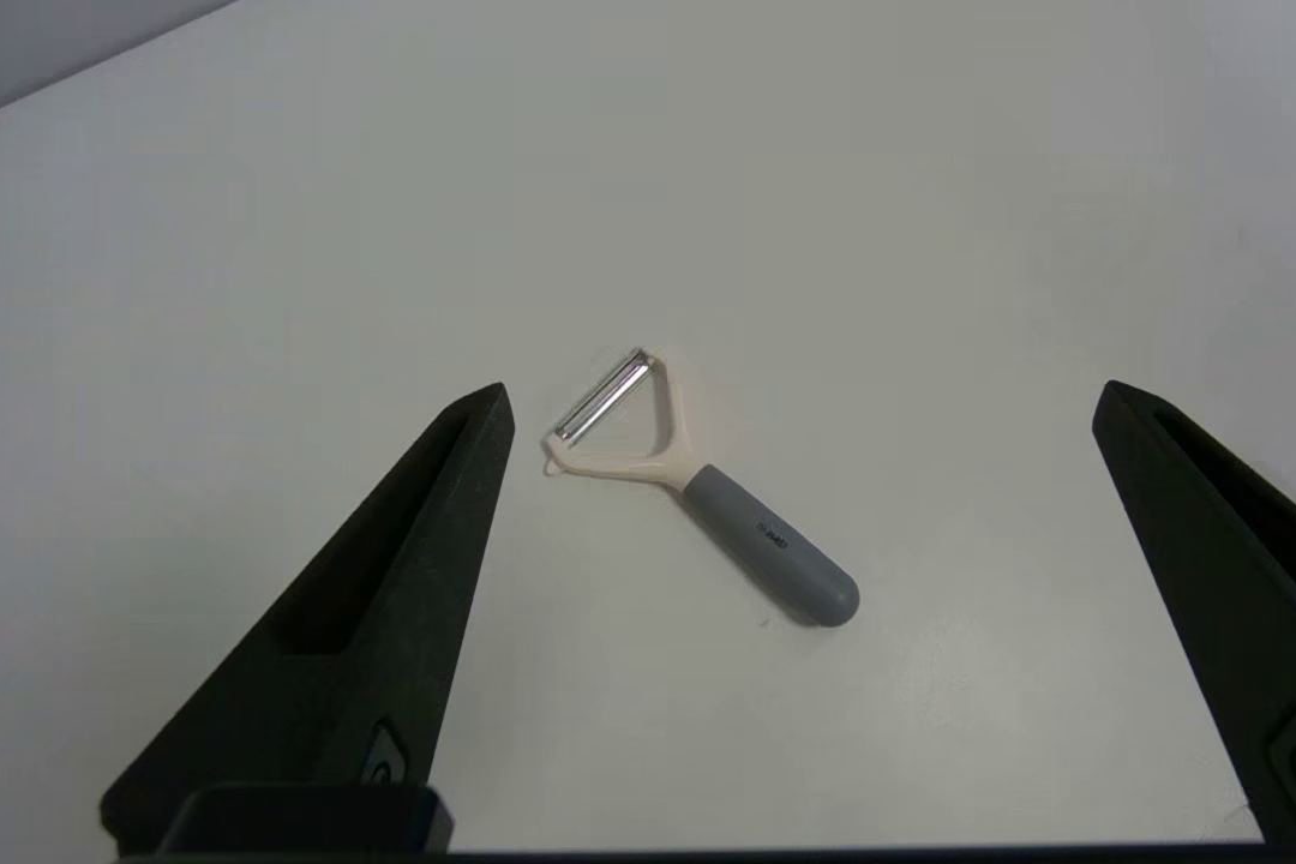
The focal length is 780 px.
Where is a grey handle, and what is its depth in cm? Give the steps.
Location: (773, 550)
Edges: (689, 482), (850, 618)
Span in the image = sqrt((850 - 689)^2 + (618 - 482)^2) = 211 px
Physical span: about 8.5 cm
Depth = focal length * physical span / span in the image = 780 * 8.5 / 211 = 31.4 cm
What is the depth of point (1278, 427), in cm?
38.5
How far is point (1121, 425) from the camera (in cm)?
11.3
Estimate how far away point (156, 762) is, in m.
0.063
